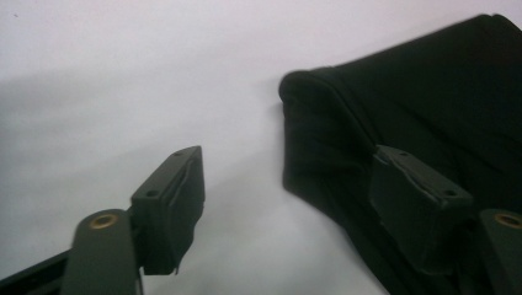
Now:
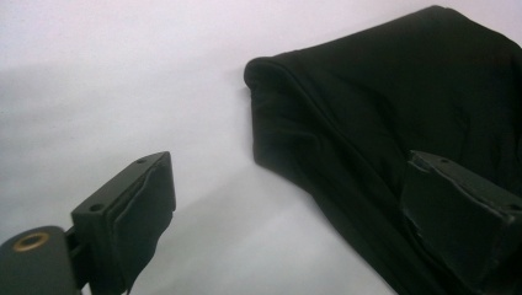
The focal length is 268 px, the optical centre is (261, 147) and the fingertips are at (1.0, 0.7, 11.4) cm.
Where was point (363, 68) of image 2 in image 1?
[406, 85]
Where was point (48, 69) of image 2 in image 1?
[69, 75]
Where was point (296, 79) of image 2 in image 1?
[338, 92]
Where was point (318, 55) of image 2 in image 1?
[357, 70]
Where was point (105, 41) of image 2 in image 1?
[128, 45]
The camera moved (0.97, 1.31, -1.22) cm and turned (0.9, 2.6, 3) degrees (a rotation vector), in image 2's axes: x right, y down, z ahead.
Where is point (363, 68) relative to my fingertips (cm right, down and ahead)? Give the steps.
Match in image 1: (406, 85)
Lens distortion: small
With the camera's turn undone = (406, 85) rotated by (-0.9, -2.6, -3) degrees = (387, 84)
Disparity in x = 387 - 363 = 24 px
Pixels from centre = 387 - 261 = 126 px
Depth = (focal length * move right - pixels from centre * move ahead) / disparity = (268 * 0.97 - 126 * (-1.22)) / 24 = (259.96 - (-153.72)) / 24 = 413.68 / 24 = 17.2 cm
Right of the camera = (x - centre x) * depth / focal length = (363 - 261) * 17.2 / 268 = 6.5 cm
Down from the camera = (y - centre y) * depth / focal length = (68 - 147) * 17.2 / 268 = -5.1 cm
From the fingertips = (right, down, depth) - fingertips = (6.5, -5.1, 17.2) - (1.0, 0.7, 11.4) = (5.5, -5.8, 5.8) cm
Between the fingers? no
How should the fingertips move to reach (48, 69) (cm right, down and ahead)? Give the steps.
Match in image 1: (69, 75)
Lens distortion: small
With the camera's turn undone = (69, 75) rotated by (-0.9, -2.6, -3) degrees = (47, 88)
Disparity in y = 88 - 69 = 19 px
Pixels from centre = 88 - 147 = -59 px
Depth = (focal length * move down - pixels from centre * move ahead) / disparity = (268 * 1.31 - (-59) * (-1.22)) / 19 = (351.08 - 71.98) / 19 = 279.1 / 19 = 14.7 cm
Right of the camera ≈ -11.8 cm
Down from the camera ≈ -4.4 cm
From the fingertips = (right, down, depth) - fingertips = (-11.8, -4.4, 14.7) - (1.0, 0.7, 11.4) = (-12.8, -5.1, 3.3) cm
Between the fingers? no
